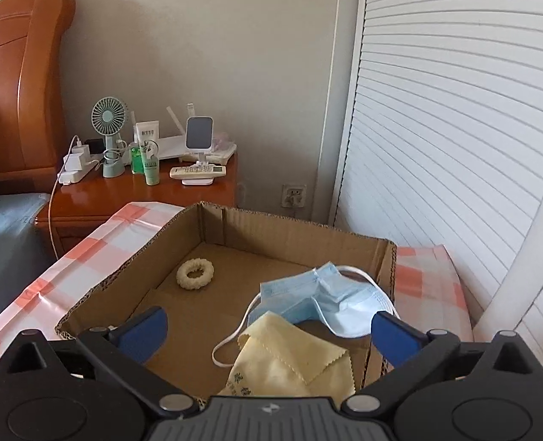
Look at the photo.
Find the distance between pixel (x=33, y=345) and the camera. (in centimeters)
6.6 cm
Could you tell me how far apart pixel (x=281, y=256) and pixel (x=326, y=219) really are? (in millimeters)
753 mm
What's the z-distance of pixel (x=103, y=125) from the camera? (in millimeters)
719 mm
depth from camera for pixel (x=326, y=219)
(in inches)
44.6 in
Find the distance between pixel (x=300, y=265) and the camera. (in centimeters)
40.1 cm
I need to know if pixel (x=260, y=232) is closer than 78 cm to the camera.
yes
